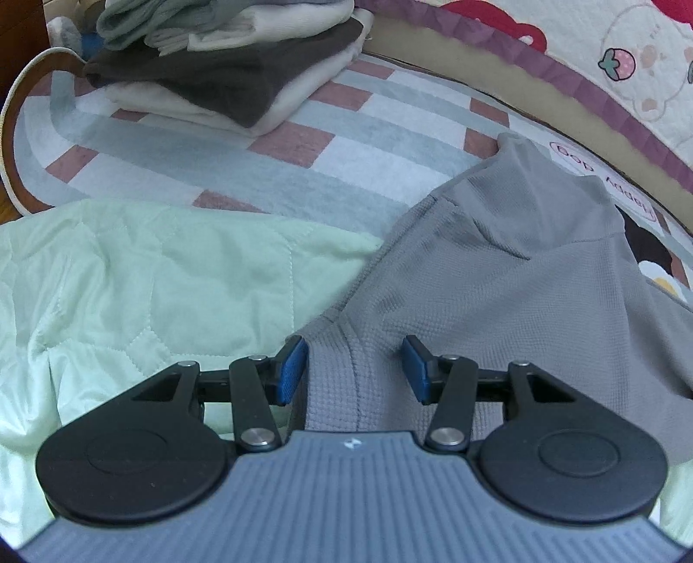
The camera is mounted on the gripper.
Operator: If I'm looking through this camera, how far away is the spot at (565, 219)? Reply in plain English.
Robot: 275 millimeters from the camera.
Operator: Which is nearer to the camera, would you say: the spot at (503, 282) or the spot at (406, 40)? Reply in plain English.
Robot: Going with the spot at (503, 282).
Operator: If you measured from the camera, would the spot at (115, 126) or the spot at (265, 490) be closer? Reply in plain English.
Robot: The spot at (265, 490) is nearer the lens.
Operator: How far off is the spot at (128, 304) from whoever took this picture? Reply in plain English.
Robot: That's 171 millimeters.
